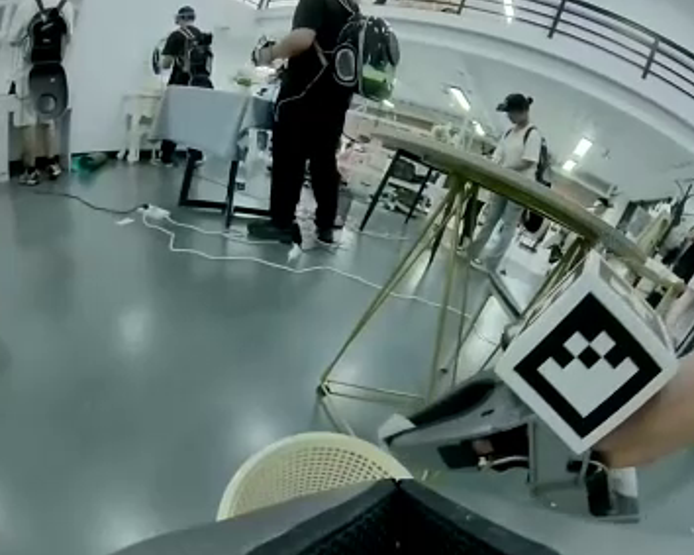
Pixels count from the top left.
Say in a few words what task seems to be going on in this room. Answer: People collecting data with wearable or hand-held devices
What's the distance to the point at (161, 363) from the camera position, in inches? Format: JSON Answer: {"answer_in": 32.1}
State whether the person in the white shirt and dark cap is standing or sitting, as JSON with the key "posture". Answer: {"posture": "standing"}
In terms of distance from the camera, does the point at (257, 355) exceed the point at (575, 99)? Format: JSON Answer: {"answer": false}
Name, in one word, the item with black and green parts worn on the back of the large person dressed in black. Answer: Backpack
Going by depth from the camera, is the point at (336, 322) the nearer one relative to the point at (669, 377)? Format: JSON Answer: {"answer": false}
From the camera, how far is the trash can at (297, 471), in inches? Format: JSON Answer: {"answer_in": 15.8}
